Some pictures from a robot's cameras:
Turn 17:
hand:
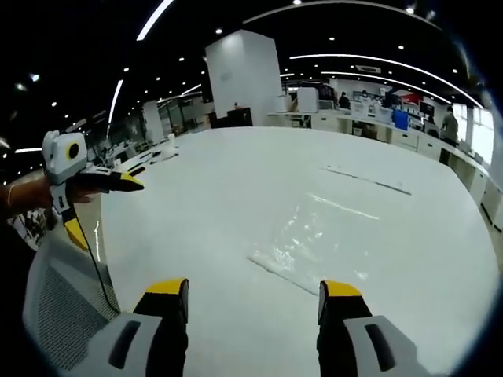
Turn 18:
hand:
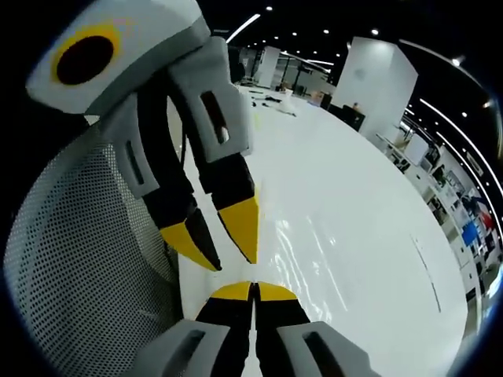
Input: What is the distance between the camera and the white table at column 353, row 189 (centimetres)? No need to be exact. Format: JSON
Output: {"result_cm": 39}
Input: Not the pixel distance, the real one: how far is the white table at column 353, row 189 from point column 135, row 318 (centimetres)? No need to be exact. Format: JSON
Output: {"result_cm": 51}
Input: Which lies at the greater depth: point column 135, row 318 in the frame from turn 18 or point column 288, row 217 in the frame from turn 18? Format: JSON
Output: {"result": "point column 288, row 217 in the frame from turn 18"}
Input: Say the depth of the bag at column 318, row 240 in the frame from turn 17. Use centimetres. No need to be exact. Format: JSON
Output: {"result_cm": 25}
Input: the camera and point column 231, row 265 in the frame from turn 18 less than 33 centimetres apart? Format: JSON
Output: {"result": true}
